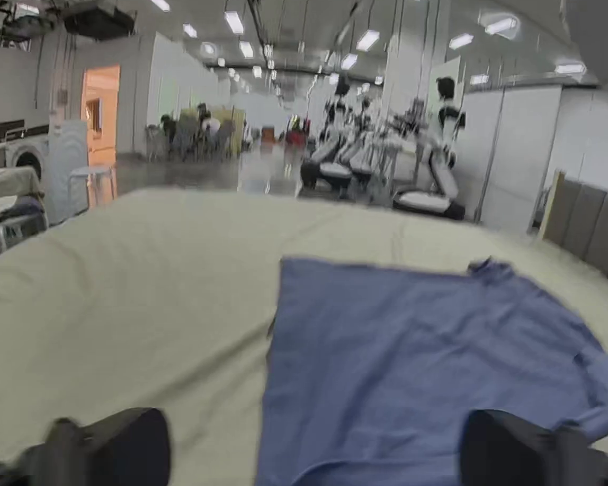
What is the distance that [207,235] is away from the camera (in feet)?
2.252

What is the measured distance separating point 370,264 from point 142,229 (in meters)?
0.553

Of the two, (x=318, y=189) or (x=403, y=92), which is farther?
(x=403, y=92)

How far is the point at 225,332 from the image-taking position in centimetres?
35.4

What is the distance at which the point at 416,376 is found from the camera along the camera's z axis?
30.0cm

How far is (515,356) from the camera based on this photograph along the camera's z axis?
0.338 metres

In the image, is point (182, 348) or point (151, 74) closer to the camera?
point (182, 348)

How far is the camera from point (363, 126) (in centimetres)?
394.7

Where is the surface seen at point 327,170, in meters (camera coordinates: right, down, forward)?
(0.318, -1.003, 4.064)

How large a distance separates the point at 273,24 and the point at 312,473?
9.639 metres

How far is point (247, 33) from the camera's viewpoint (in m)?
7.103

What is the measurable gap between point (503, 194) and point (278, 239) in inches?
135.37

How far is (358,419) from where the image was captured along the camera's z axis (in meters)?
0.240

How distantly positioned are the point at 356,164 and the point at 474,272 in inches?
197.04

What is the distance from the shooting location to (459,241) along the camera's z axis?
35.20 inches

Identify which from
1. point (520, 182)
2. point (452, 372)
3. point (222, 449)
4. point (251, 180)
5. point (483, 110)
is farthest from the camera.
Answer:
point (251, 180)

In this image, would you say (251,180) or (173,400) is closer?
(173,400)

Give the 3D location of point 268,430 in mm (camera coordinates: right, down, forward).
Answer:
(-33, 164, 228)

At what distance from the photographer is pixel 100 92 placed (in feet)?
19.625

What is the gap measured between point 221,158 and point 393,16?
17.834 ft

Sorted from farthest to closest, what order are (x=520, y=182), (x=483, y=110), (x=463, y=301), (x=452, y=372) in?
(x=483, y=110)
(x=520, y=182)
(x=463, y=301)
(x=452, y=372)

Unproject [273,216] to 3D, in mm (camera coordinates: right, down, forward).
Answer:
(-91, -81, 896)

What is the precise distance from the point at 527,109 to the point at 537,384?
357.5 cm
